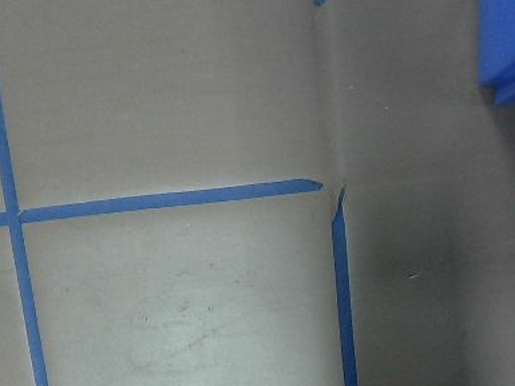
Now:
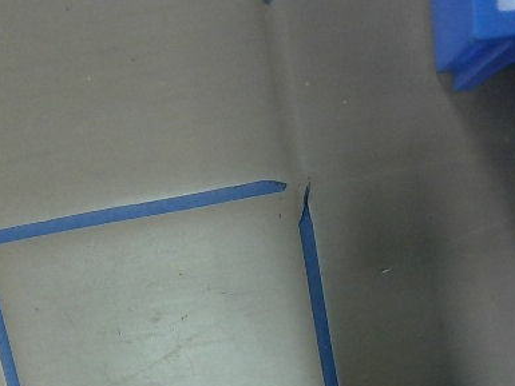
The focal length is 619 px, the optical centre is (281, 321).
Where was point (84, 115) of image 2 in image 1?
[130, 102]
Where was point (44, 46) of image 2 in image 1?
[96, 32]
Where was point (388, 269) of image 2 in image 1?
[416, 274]
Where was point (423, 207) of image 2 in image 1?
[455, 216]
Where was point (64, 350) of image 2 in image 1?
[91, 332]
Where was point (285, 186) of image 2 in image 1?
[321, 186]
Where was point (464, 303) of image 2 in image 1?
[488, 314]
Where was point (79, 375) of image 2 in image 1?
[104, 358]
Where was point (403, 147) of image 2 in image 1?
[440, 156]
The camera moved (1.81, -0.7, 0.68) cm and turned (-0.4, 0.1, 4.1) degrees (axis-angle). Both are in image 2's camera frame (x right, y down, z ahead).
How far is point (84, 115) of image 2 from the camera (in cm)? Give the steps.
Same point in image 1: (130, 102)
Lens distortion: small
Without the rotation = (130, 102) rotated by (0.4, -0.1, -4.1) degrees = (113, 108)
Parallax in x = 113 - 84 = 29 px
Pixels from centre = 113 - 281 = -168 px
Depth = (focal length * move right - pixels from centre * move ahead) / parallax = (619 * 1.81 - (-168) * 0.68) / 29 = (1120.39 - (-114.24)) / 29 = 1234.63 / 29 = 42.6 cm
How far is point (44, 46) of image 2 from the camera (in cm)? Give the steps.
Same point in image 1: (96, 32)
Lens distortion: small
Without the rotation = (96, 32) rotated by (0.4, -0.1, -4.1) degrees = (74, 41)
Parallax in x = 74 - 44 = 30 px
Pixels from centre = 74 - 281 = -207 px
Depth = (focal length * move right - pixels from centre * move ahead) / parallax = (619 * 1.81 - (-207) * 0.68) / 30 = (1120.39 - (-140.76)) / 30 = 1261.15 / 30 = 42.0 cm
